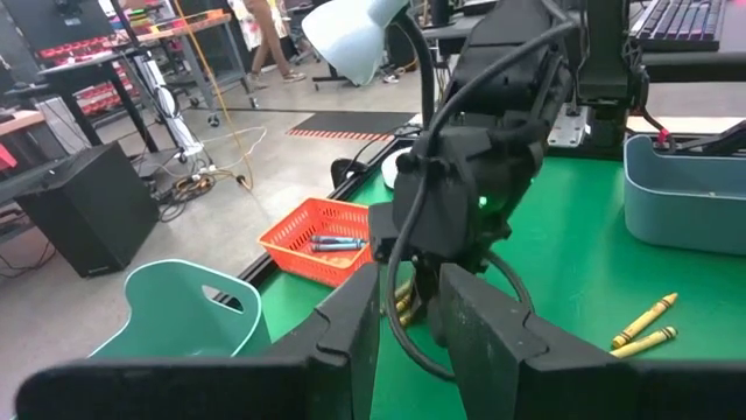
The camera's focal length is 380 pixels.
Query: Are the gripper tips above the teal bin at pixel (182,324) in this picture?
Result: Yes.
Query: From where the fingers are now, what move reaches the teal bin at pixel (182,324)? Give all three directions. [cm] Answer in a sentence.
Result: Shift 21.4cm to the left, 18.9cm down and 23.3cm forward.
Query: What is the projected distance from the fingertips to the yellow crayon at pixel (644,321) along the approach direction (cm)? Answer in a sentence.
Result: It's 19.3cm.
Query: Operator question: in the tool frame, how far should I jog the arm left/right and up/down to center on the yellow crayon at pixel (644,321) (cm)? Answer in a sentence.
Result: The alignment correction needed for the yellow crayon at pixel (644,321) in the gripper's own frame is 23.5cm to the right and 15.5cm down.
